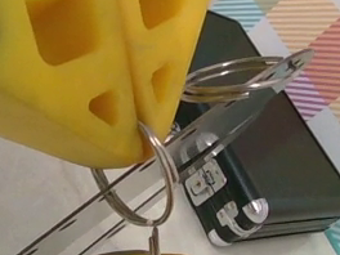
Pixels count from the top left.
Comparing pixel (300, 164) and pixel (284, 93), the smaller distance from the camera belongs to pixel (300, 164).
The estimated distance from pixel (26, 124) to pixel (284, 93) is 57.9 centimeters.
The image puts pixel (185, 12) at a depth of 8.8 centimeters.
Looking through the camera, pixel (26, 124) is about 7.4 centimeters away.
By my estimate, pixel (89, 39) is 7.5 centimeters from the camera.
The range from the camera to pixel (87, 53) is 7.5 centimeters.
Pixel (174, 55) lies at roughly 8.9 centimeters from the camera.
